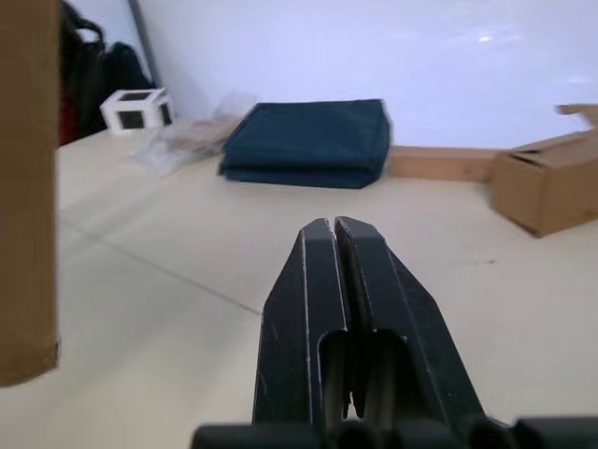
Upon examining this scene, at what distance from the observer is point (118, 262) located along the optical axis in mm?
399

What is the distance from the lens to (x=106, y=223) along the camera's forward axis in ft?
1.57

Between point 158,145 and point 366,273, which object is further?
point 158,145

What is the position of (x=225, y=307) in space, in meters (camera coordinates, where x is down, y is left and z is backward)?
(0.077, 0.067, -0.326)

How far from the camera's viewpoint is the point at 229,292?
34.3 cm

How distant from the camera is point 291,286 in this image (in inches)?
2.69

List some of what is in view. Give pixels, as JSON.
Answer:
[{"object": "folded dark blue cloth", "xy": [313, 140]}]

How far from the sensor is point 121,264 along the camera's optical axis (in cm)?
39.5

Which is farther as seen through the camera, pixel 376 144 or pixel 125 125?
pixel 125 125

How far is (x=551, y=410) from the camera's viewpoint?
225mm

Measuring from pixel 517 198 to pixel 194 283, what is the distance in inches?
13.07

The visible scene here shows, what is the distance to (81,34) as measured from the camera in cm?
86.7

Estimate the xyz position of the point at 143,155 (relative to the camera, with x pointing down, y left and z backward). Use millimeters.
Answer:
(-116, 281, -653)

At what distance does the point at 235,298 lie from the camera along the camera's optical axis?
0.34m

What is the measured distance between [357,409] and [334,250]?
1.17 inches

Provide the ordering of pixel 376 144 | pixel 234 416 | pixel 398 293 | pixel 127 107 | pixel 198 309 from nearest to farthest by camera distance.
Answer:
pixel 398 293
pixel 234 416
pixel 198 309
pixel 376 144
pixel 127 107

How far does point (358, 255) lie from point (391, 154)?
453 millimetres

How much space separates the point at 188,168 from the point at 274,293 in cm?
57.3
